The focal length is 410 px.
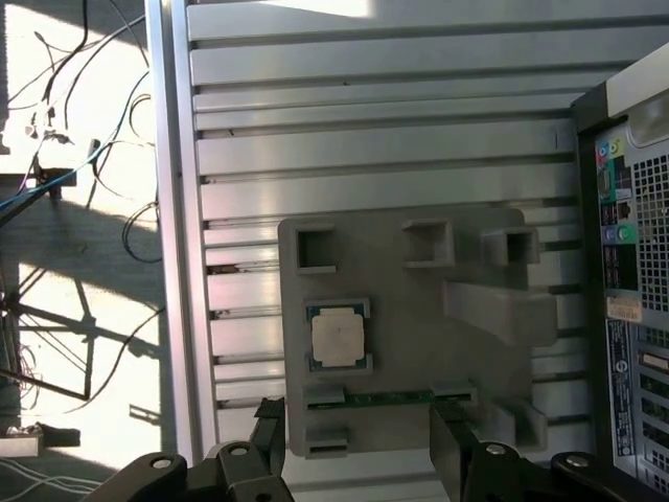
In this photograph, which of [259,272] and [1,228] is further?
[1,228]

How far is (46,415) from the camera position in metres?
1.17

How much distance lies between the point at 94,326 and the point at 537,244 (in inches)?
47.96

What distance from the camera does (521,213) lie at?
0.36 m

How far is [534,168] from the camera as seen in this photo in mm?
370

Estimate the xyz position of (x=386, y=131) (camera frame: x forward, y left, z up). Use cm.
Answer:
(36.6, -4.6, 11.1)

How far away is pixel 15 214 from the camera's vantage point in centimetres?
107.2

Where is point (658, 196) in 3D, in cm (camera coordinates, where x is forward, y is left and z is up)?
(29.3, -23.2, 4.3)

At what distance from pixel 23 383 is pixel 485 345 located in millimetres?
1332

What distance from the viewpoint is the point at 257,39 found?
363mm

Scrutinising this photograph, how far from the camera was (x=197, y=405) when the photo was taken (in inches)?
14.44

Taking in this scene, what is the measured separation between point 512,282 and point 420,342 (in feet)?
0.32

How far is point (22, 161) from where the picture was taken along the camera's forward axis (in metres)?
1.11

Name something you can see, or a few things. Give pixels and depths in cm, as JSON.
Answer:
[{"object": "grey fixture plate", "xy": [409, 345], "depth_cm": 36.1}, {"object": "cpu", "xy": [337, 339], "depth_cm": 34.4}]

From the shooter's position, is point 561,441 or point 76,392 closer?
point 561,441

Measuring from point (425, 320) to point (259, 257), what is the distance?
15.6 centimetres

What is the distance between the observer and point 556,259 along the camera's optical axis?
0.37m

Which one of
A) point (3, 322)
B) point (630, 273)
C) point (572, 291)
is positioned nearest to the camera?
point (630, 273)
